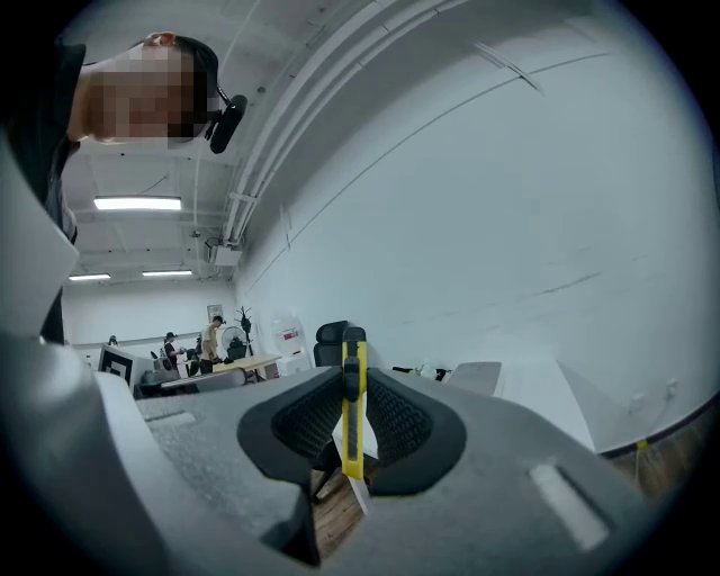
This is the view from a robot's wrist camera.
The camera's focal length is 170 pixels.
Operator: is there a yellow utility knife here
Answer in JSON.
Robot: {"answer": true}
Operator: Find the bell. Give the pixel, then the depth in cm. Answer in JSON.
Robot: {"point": null, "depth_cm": null}
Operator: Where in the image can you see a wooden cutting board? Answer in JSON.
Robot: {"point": null}
